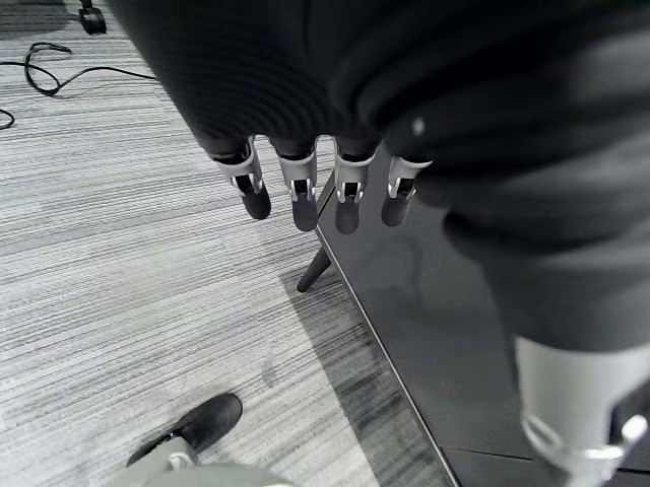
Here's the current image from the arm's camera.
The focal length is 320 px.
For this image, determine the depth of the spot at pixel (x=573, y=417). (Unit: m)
0.097 m from the camera.
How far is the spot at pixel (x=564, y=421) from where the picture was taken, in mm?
About 99 mm from the camera.
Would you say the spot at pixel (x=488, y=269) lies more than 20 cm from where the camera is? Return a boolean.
false
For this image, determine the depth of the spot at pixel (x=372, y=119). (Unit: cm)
Its depth is about 7.3 cm.
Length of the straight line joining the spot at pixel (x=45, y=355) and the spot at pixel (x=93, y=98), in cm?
That's roughly 56.6 cm.
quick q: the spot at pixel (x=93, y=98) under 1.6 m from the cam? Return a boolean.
true
